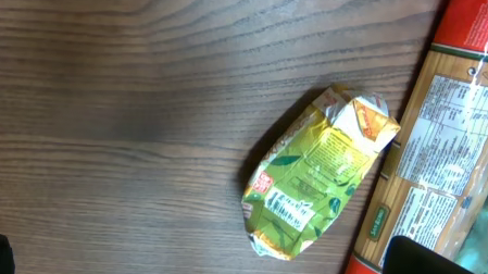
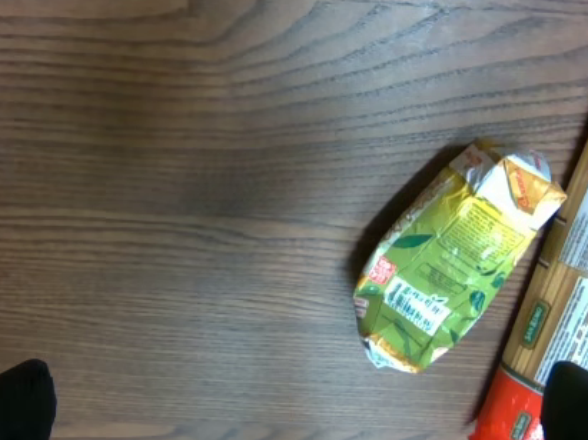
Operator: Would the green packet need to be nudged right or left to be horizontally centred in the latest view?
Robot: left
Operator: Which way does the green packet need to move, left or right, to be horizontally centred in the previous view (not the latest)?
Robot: left
